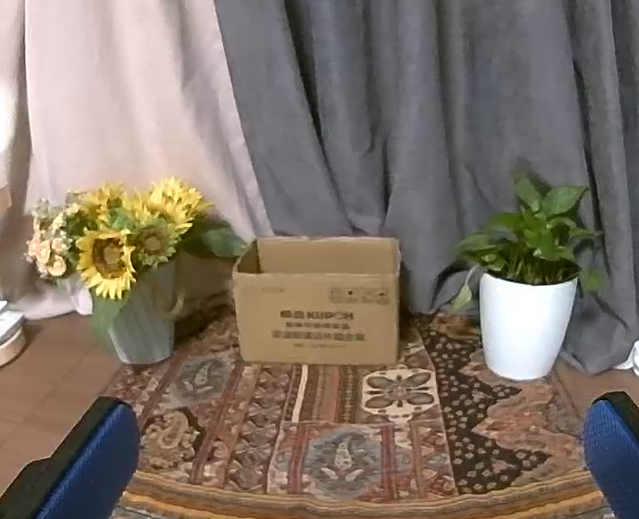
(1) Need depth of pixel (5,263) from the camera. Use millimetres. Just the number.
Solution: 946
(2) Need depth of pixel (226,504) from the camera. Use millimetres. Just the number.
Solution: 536
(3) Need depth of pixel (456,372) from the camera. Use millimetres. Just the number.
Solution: 760
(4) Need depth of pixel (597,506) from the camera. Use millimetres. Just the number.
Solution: 480
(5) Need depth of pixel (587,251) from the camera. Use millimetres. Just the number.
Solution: 698
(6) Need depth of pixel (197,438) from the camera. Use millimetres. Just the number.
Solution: 645
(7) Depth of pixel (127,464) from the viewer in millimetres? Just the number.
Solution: 102
